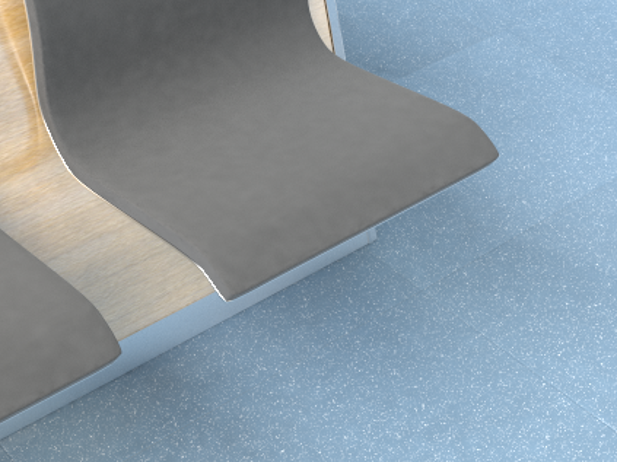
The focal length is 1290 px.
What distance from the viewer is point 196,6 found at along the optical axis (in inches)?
74.5

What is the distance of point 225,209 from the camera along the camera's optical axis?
5.53 feet

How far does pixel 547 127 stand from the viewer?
262 cm

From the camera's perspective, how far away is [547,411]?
2.02 m

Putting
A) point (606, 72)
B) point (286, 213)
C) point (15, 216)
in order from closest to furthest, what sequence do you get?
point (286, 213), point (15, 216), point (606, 72)

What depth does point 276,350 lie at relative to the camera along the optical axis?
207 cm

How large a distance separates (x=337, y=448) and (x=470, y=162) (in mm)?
459

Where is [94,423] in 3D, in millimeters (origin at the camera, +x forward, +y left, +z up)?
(1926, 319, -286)

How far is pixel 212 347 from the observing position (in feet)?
6.79

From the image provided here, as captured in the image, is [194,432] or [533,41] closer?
[194,432]

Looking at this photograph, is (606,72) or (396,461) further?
(606,72)

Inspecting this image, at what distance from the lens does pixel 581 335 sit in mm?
2154

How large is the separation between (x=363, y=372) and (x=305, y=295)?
192 millimetres

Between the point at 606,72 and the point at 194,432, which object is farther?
the point at 606,72

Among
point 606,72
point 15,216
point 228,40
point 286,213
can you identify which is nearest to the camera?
point 286,213

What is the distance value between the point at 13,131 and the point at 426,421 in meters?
0.75

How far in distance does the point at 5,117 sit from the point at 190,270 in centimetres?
42

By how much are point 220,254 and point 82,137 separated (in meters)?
0.33

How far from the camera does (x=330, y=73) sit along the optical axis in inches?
78.9

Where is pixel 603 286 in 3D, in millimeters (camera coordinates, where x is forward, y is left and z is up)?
(2253, -487, -89)

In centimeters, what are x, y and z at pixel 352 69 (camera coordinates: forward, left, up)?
(202, -7, 25)

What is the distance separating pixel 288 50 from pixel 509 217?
1.92 ft

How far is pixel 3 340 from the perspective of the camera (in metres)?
1.47
